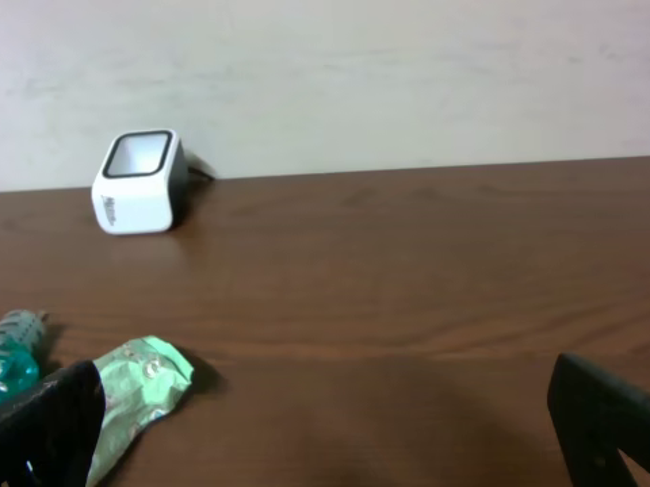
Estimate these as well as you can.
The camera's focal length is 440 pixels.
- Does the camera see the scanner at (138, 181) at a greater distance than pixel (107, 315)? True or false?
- True
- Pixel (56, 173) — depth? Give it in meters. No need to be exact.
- 0.61 m.
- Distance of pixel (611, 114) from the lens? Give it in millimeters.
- About 541 mm from the camera.
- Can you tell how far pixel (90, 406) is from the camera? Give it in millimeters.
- Maybe 88 mm.
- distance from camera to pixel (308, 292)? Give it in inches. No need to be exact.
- The depth is 15 in.
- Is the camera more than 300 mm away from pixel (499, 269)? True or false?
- True
